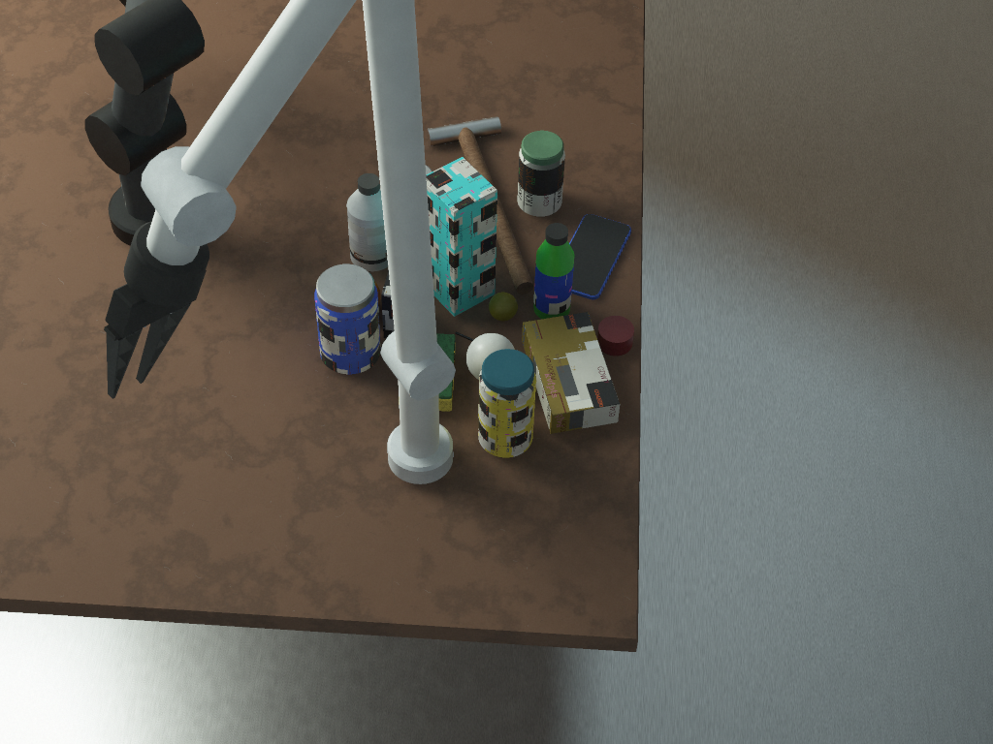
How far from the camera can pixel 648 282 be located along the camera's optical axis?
11.766 feet

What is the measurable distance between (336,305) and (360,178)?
0.732 ft

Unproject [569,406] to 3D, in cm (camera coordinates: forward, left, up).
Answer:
(220.3, -9.5, -4.5)

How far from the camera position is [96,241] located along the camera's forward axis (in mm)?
2426

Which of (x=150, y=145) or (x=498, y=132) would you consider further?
(x=498, y=132)

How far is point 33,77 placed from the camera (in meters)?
2.644

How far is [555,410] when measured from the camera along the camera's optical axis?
86.54 inches

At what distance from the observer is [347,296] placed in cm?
218.2

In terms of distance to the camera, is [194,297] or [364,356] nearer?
[194,297]

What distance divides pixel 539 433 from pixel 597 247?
339 mm

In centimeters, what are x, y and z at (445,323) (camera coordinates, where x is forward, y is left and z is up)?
(234.2, 7.0, 6.7)

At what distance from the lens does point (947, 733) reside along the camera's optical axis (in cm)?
293.7

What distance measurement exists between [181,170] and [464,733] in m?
1.603

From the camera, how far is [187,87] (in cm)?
263.5

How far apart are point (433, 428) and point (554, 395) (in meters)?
0.185

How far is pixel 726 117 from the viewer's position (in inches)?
154.05

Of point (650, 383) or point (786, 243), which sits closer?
point (650, 383)
